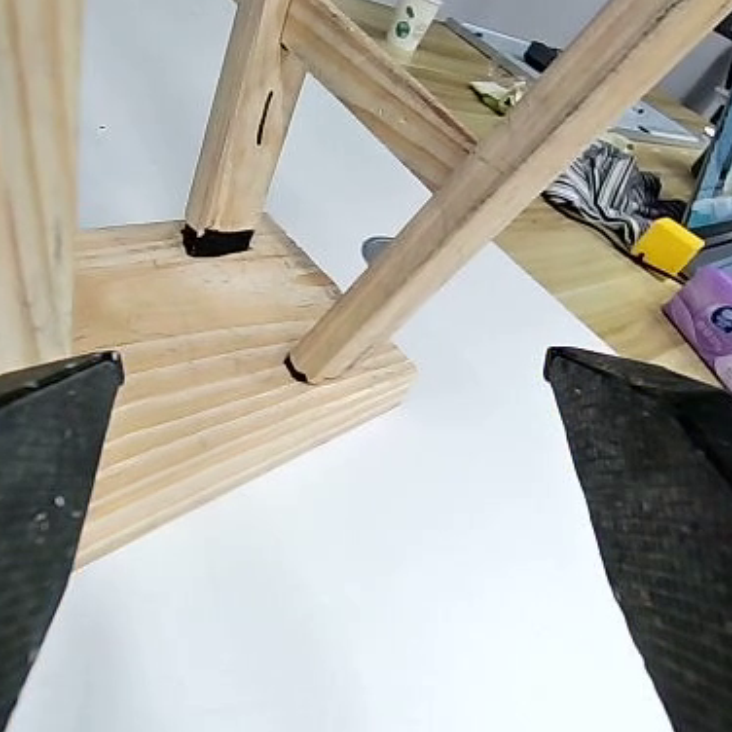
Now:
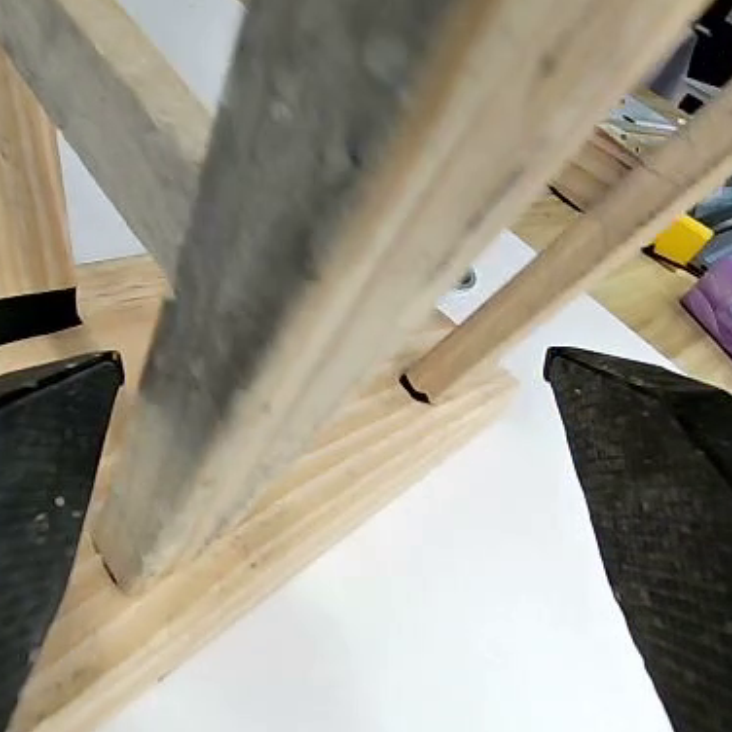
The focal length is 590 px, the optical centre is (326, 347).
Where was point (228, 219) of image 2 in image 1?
moved
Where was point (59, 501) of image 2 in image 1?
on the gripper
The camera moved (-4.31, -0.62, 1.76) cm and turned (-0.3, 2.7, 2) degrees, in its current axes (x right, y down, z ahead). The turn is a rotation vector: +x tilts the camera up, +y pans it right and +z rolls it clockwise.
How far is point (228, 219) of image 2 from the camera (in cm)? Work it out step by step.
Match in image 1: it moved, so can't triangulate
Depth ≈ 6.9 cm
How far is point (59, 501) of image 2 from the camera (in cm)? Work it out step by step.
Match in image 1: it moves with the camera, so can't triangulate
Depth ≈ 8.0 cm
